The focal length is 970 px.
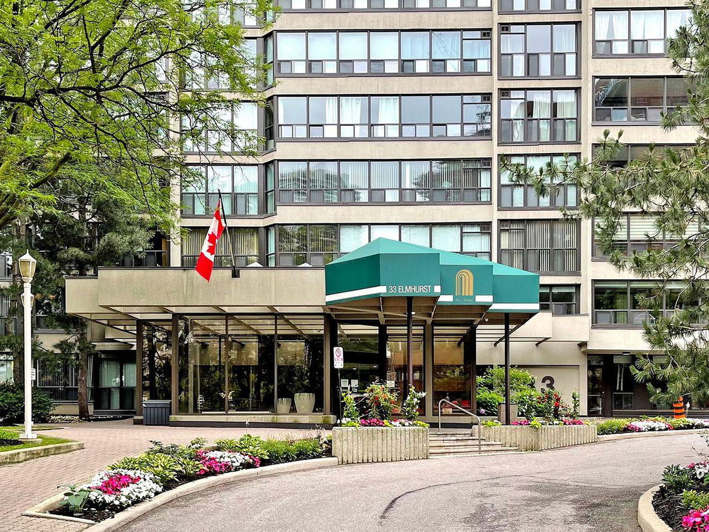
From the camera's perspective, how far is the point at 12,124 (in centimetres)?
2204

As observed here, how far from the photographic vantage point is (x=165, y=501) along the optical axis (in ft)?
43.3

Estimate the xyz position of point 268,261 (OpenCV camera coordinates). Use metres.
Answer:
(-3.55, -0.18, 40.31)

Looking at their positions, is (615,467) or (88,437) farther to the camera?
(88,437)

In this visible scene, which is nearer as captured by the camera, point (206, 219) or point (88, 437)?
point (88, 437)

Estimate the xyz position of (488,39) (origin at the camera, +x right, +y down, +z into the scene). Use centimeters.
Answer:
(554, -938, 4024)

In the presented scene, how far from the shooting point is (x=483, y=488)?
15.3 meters

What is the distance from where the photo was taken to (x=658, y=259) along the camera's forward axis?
43.3 ft

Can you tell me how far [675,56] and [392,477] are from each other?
832cm

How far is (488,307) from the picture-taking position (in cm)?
2580

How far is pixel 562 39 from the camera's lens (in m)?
40.6

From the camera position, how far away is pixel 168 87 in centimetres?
1522

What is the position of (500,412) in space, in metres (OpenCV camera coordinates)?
(4.42, 4.44, 29.35)

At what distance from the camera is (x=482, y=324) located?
31738mm

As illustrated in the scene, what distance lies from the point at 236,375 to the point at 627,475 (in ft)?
49.4

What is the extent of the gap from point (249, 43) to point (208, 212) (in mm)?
7436

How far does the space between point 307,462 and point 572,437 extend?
31.8ft

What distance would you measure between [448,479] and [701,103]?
7380mm

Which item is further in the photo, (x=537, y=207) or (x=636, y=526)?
(x=537, y=207)

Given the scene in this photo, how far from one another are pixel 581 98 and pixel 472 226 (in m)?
6.97

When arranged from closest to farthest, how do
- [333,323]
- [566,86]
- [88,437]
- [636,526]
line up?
[636,526] < [88,437] < [333,323] < [566,86]

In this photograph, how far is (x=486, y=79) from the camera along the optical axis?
39964mm

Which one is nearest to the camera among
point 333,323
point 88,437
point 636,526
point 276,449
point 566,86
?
point 636,526
